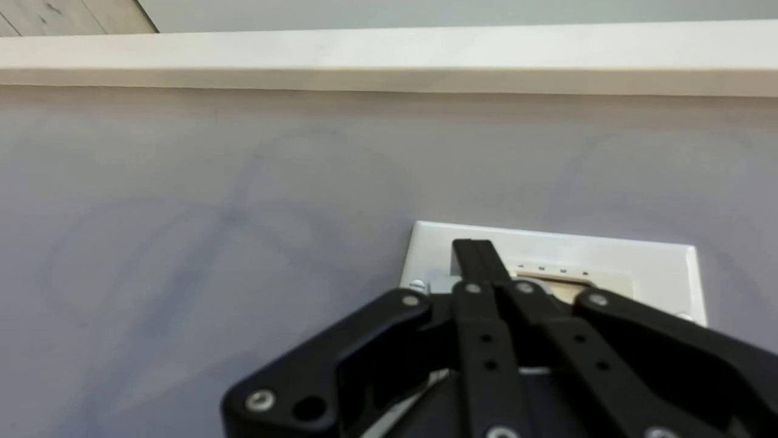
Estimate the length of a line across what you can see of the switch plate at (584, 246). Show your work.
Actual span ~ 11.0 cm
Edge pixels: (407, 251), (702, 286)
Span in pixels = sqrt((702 - 407)**2 + (286 - 251)**2) = 297 px
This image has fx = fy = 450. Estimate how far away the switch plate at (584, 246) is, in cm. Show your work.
Depth = focal length * actual span / span in pixels = 450 * 11.0 / 297 = 16.7 cm
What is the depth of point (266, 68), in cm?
26.3
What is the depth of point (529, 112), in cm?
22.6
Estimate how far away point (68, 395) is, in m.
0.178
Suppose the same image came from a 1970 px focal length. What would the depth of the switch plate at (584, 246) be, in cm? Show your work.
Depth = focal length * actual span / span in pixels = 1970 * 11.0 / 297 = 73.0 cm
